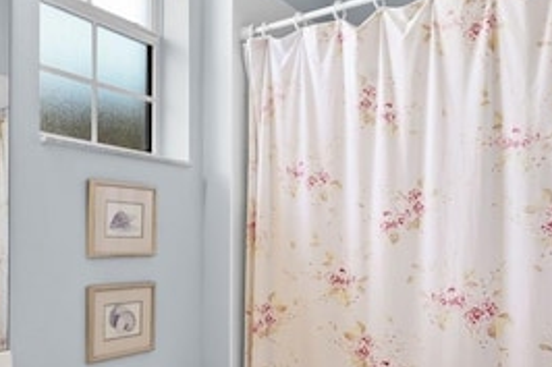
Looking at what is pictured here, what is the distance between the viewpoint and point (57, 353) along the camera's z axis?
1.31 m

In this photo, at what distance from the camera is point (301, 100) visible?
6.06 feet

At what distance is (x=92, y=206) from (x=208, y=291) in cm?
59

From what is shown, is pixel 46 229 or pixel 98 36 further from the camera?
pixel 98 36

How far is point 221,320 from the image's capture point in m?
1.83

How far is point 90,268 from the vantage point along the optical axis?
1433 millimetres

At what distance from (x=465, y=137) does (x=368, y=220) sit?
340mm

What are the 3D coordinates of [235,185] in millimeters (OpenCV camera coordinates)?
(-154, 15, 1874)

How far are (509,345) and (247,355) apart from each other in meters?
0.78

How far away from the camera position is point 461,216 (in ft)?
5.23

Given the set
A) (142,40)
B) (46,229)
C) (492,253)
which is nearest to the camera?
(46,229)

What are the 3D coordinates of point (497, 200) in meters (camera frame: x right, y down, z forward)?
(0.56, 0.06, 1.58)

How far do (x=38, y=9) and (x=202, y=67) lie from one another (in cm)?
69

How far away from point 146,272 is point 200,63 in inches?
30.1

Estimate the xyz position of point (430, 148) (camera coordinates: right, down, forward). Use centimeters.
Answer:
(40, -8, 164)

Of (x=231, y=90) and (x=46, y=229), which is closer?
(x=46, y=229)

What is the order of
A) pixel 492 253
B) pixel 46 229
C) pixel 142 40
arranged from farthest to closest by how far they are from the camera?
pixel 142 40, pixel 492 253, pixel 46 229

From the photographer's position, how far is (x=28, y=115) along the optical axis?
1.29m

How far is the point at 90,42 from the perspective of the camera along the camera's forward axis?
5.66 ft

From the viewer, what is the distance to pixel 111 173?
153 cm

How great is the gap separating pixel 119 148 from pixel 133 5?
55cm

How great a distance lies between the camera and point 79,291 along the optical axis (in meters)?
1.40

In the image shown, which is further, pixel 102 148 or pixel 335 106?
pixel 335 106
